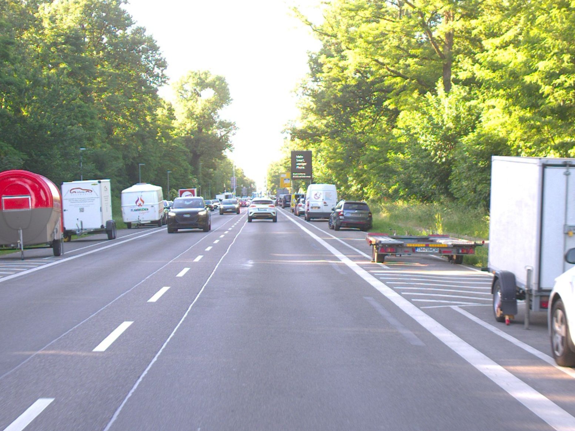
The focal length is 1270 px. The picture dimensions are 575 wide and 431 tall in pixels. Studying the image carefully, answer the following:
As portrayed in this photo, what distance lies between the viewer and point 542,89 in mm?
42142

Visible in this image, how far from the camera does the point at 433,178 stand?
79.8 m

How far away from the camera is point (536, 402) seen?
9.72 meters

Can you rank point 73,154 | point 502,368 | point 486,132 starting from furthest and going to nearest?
point 73,154
point 486,132
point 502,368

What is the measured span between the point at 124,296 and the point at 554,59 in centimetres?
2373

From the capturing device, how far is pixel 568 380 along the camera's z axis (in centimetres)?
1090

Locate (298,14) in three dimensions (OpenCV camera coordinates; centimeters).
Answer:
(63, -1118, 7103)

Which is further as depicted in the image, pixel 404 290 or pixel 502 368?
pixel 404 290

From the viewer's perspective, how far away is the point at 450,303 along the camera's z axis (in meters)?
18.8

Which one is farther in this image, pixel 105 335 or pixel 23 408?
pixel 105 335

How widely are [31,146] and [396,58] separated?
21.3m

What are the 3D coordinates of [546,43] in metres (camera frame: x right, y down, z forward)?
(8.42, -5.57, 41.45)

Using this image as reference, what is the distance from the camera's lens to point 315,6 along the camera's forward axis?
7109cm

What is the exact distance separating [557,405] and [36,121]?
6356cm

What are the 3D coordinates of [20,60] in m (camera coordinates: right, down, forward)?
(-15.01, -8.66, 71.34)

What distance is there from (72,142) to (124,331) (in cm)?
6136

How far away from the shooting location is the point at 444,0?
71867 millimetres

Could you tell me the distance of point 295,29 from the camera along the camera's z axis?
71.9m

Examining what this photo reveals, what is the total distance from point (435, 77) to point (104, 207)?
96.9 feet

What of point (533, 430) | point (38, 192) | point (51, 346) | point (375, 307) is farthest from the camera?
point (38, 192)

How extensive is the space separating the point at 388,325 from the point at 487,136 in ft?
130

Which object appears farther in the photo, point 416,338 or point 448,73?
point 448,73

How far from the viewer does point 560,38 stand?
39.2m
